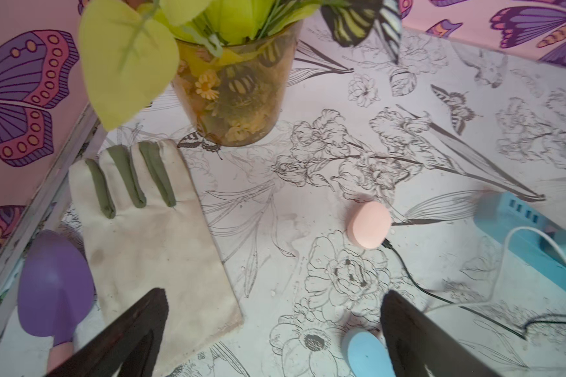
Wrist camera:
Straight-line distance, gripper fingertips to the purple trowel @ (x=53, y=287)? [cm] 27.7 cm
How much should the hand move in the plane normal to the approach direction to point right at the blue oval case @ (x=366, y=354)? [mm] 94 mm right, 164 mm down
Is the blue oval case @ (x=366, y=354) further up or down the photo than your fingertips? down
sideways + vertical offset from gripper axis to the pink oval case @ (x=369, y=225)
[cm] 11.6 cm right, 8.2 cm down
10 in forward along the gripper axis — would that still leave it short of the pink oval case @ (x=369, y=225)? no
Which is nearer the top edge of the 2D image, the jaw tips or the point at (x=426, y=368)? the jaw tips
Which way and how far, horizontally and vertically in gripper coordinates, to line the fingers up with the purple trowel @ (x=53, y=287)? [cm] 23.4 cm left, 11.3 cm down
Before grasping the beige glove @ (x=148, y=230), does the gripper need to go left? yes
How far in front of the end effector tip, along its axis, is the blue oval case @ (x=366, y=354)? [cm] 6.2 cm
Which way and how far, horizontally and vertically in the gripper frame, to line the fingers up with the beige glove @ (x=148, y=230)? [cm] 15.0 cm left, 8.1 cm down
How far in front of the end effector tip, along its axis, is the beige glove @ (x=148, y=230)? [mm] 144 mm
